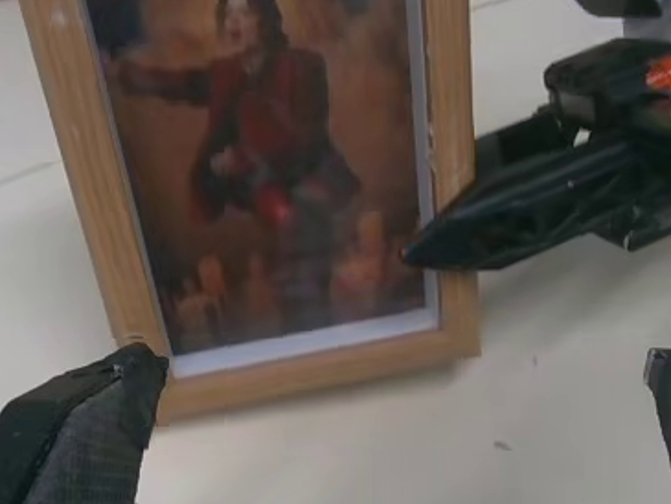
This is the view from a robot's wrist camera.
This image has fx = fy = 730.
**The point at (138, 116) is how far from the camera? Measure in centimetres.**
about 20.5 centimeters

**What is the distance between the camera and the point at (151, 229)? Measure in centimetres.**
about 21.7 centimeters

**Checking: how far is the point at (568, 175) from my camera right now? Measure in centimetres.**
about 21.0 centimeters

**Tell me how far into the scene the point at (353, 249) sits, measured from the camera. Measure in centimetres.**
about 22.7 centimeters

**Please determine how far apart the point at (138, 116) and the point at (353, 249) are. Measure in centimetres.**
about 7.4 centimeters

